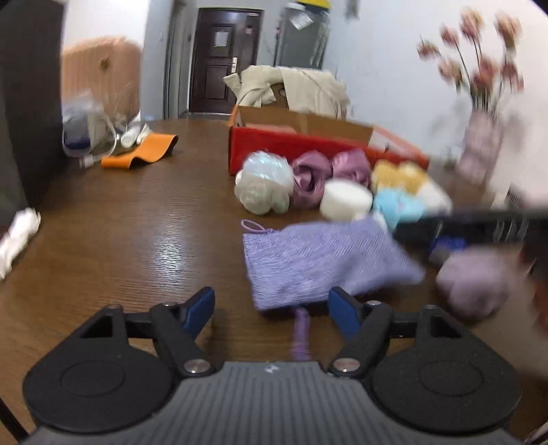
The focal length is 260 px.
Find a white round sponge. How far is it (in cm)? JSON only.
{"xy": [346, 200], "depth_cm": 27.4}
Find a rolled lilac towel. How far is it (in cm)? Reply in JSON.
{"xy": [474, 284], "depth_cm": 16.6}
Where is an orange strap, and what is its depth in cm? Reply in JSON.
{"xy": [140, 156], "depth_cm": 36.4}
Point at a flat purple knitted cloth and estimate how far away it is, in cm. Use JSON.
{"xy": [319, 260], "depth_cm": 18.8}
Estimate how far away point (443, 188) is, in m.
0.469
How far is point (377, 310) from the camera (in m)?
0.095
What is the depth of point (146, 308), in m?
0.159
